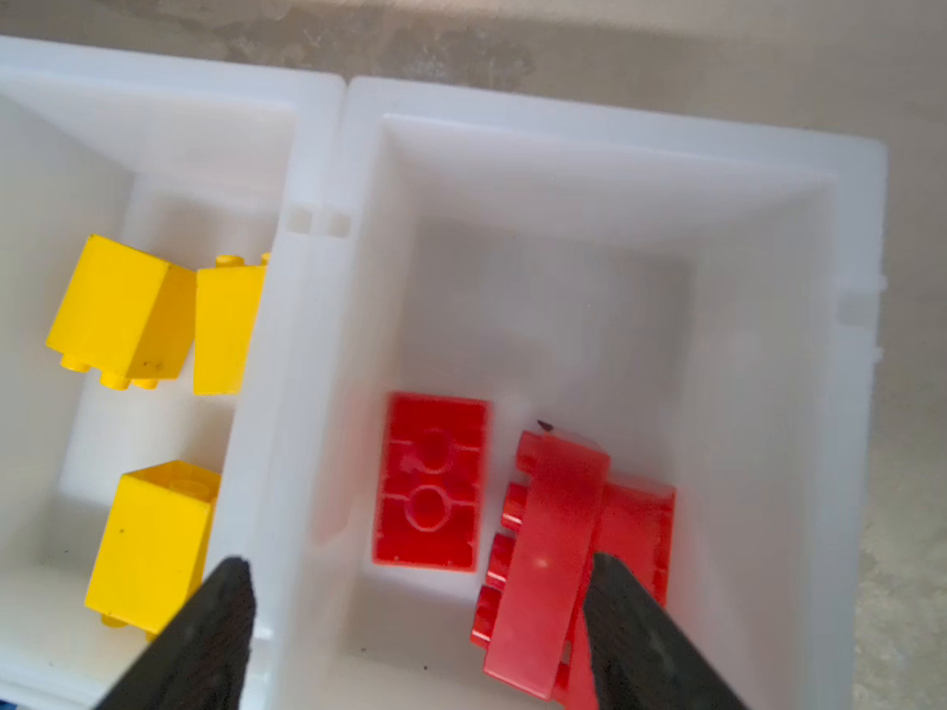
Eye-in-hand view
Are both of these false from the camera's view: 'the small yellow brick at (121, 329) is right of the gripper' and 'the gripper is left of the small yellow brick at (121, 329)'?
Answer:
yes
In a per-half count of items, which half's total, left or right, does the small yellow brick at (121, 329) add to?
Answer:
left
